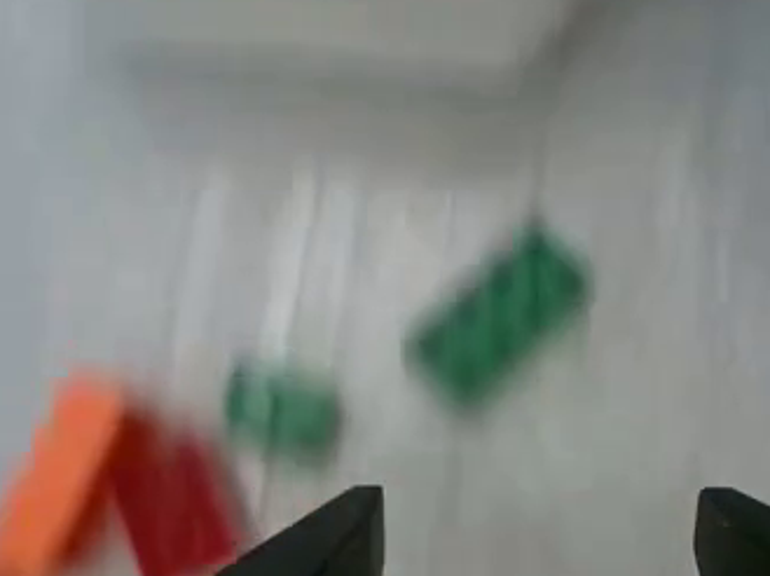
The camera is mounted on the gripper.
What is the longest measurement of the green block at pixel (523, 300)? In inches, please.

2.5 inches.

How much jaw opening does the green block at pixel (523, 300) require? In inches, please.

1.2 inches.

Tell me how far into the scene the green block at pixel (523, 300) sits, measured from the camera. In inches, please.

10.1 inches.

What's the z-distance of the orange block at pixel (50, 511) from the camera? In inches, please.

9.0 inches.

